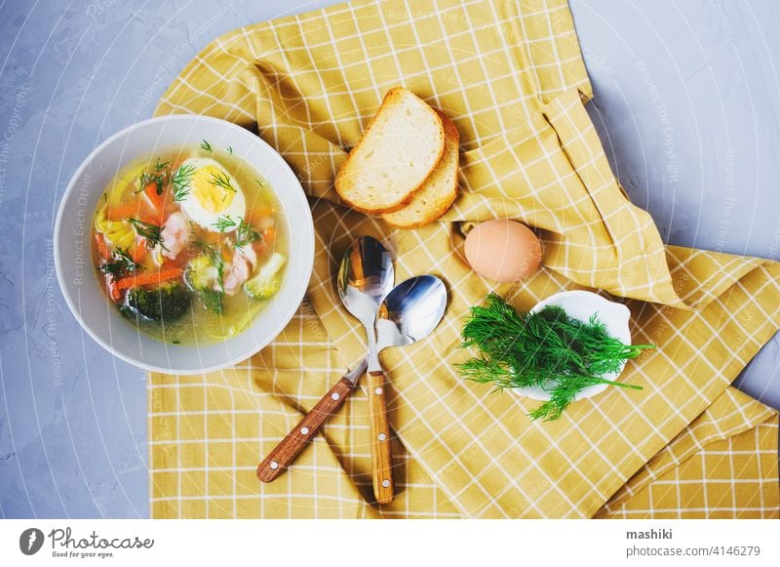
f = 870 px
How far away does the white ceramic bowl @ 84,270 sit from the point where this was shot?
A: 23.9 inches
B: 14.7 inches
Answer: A
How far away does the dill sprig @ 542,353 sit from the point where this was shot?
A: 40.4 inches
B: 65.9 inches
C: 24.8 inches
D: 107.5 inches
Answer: C
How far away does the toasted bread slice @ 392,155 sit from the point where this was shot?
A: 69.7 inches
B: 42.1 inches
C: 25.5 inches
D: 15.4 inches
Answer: C
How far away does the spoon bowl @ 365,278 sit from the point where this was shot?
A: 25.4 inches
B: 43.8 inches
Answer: A
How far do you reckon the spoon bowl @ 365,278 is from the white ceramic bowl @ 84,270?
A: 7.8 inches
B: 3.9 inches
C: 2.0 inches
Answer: A
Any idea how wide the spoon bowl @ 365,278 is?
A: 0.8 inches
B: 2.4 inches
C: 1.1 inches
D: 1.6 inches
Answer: D
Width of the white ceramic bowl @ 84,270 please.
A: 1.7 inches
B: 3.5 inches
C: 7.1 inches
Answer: C
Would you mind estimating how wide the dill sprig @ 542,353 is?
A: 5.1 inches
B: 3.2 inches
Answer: B
